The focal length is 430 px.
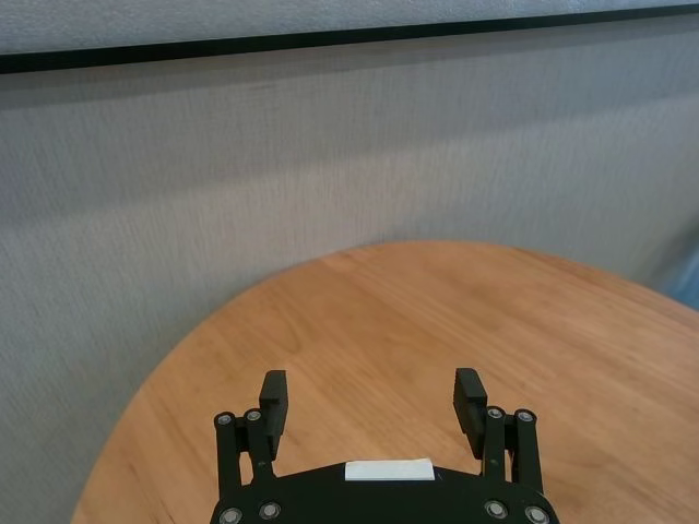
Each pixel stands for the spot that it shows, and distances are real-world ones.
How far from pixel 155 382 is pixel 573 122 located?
0.64 metres

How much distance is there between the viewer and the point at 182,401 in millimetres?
357

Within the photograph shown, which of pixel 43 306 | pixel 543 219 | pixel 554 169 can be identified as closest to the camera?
pixel 43 306

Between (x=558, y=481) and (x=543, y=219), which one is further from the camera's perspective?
(x=543, y=219)

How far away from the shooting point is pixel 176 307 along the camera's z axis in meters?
0.47

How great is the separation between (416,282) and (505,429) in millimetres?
349

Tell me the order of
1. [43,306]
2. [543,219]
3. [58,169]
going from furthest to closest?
1. [543,219]
2. [43,306]
3. [58,169]

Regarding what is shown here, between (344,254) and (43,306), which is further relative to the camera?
(344,254)

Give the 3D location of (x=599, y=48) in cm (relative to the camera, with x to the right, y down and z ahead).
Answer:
(33.7, -28.8, 56.1)

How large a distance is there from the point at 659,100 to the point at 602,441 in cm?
62.7

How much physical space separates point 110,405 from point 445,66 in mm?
542

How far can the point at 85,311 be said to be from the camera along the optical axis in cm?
42.2

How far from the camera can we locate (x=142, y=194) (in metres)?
0.39

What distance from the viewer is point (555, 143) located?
2.044ft

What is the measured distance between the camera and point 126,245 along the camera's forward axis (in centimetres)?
40.7

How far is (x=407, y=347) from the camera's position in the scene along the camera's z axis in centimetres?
40.7

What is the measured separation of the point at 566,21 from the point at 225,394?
1.732 feet

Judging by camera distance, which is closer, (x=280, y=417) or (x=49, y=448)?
(x=280, y=417)

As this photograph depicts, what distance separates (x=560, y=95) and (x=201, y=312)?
1.784 ft

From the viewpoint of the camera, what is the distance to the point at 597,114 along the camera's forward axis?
2.079 ft

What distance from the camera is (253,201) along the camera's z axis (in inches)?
17.57

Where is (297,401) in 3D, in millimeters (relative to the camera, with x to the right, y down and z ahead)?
(-39, 113, 358)

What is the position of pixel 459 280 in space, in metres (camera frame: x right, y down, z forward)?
(0.131, 0.015, 0.489)
